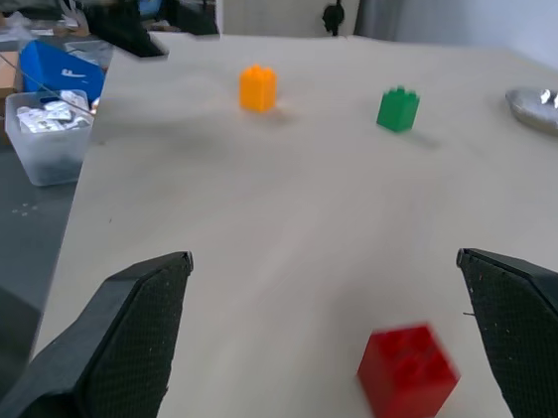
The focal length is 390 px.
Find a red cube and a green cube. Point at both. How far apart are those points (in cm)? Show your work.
Red cube: at (408, 376), depth ≈ 17.1 cm
Green cube: at (399, 103), depth ≈ 43.1 cm
Difference in the image plane ≈ 21.1 cm
Depth difference = 43.1 - 17.1 = 26.0 cm
Straight-line distance = √(difference in the image plane² + depth difference²) = √(21.1² + 26.0²) = 33.5 cm
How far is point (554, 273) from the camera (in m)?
0.076
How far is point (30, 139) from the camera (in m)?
1.194
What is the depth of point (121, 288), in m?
0.072
